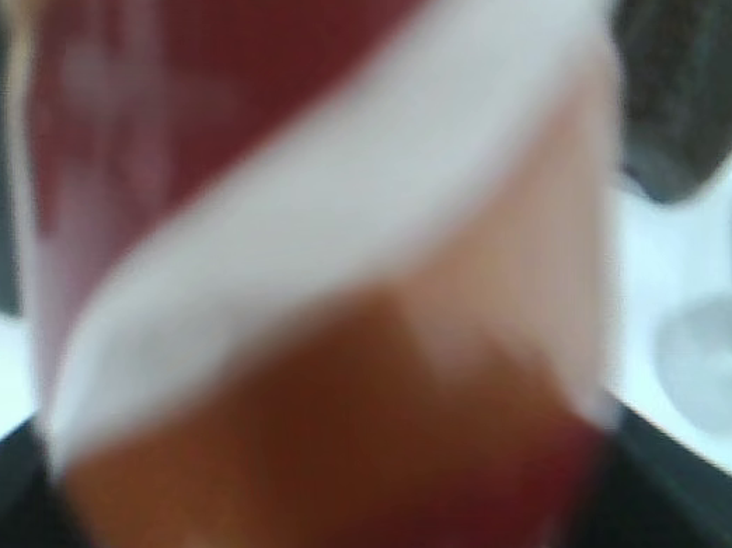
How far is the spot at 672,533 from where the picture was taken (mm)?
It's about 76mm away.
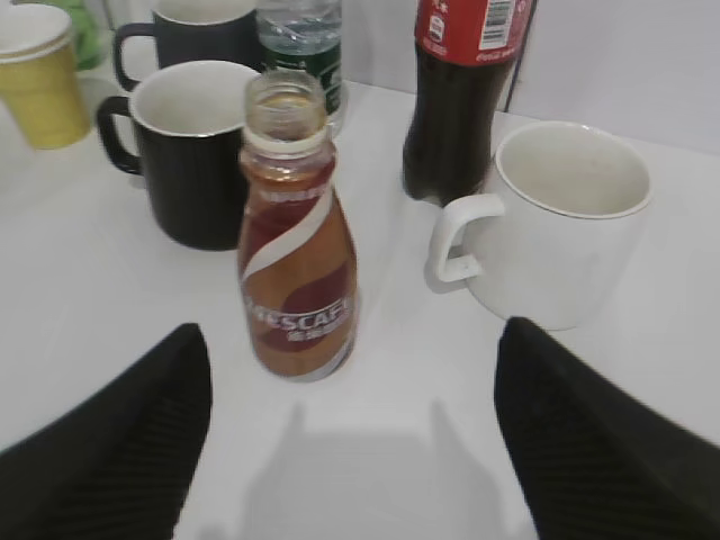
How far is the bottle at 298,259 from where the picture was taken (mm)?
It's about 226mm away.
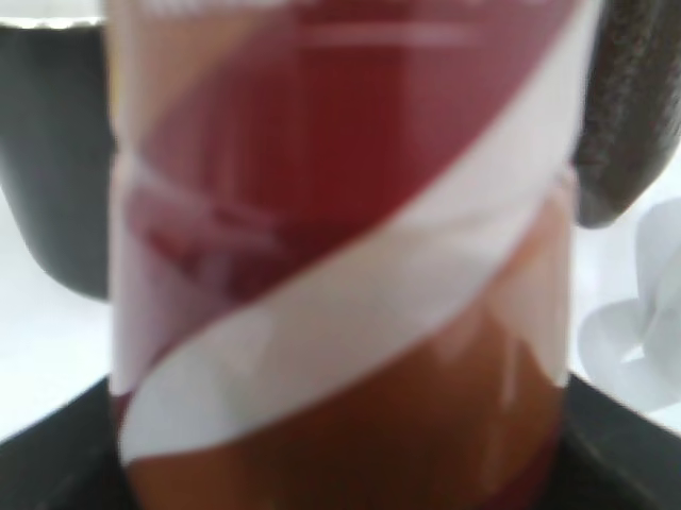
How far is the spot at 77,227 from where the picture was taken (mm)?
It's about 142mm away.
